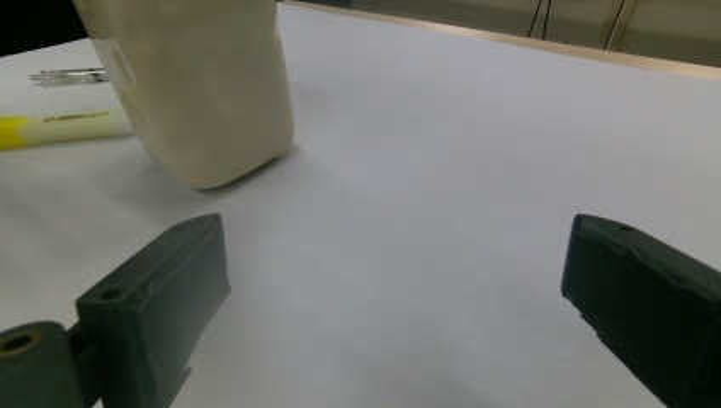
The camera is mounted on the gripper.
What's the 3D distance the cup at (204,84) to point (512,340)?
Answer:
178 mm.
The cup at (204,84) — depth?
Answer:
179 mm.
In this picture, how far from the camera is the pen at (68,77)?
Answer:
352 mm.
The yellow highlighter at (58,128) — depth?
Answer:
265 mm.
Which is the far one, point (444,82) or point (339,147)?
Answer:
Point (444,82).
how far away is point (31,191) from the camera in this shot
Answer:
228 mm.
